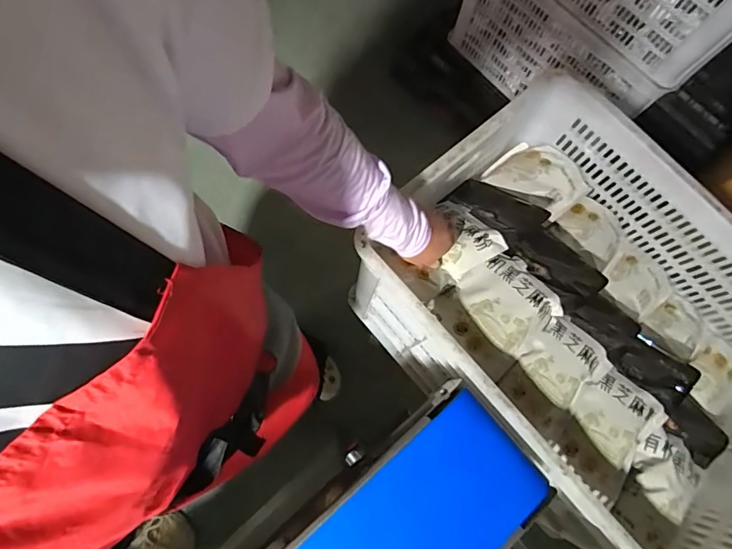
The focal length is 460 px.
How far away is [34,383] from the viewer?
0.636ft

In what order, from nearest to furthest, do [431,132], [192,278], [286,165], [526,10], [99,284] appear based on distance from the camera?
[99,284] → [192,278] → [286,165] → [526,10] → [431,132]

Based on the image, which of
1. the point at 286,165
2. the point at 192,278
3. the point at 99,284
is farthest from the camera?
the point at 286,165

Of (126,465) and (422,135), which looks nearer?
(126,465)

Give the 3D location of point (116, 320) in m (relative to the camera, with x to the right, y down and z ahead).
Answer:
(-0.112, 0.021, 0.204)

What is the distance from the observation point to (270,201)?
118.8 centimetres

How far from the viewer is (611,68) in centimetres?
108.3

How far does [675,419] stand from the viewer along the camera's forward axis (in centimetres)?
66.2

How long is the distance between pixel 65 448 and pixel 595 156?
2.466 feet

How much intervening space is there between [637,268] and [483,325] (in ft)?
1.03

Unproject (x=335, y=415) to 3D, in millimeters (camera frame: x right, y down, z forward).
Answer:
(-99, 453, 1471)

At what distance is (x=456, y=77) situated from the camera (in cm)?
142.4

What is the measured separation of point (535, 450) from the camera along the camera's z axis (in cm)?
52.1

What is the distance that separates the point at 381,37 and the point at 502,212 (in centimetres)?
112.3

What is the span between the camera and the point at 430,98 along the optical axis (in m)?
1.46

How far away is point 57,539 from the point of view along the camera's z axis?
0.23 m

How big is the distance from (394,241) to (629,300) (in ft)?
1.45

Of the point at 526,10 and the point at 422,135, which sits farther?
the point at 422,135

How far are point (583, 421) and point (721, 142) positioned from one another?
1232 mm

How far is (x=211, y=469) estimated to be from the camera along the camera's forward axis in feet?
1.55

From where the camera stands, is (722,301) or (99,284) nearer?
(99,284)

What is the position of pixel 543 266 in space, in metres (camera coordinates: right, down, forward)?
(0.260, -0.012, 0.671)

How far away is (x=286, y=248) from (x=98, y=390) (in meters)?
0.99
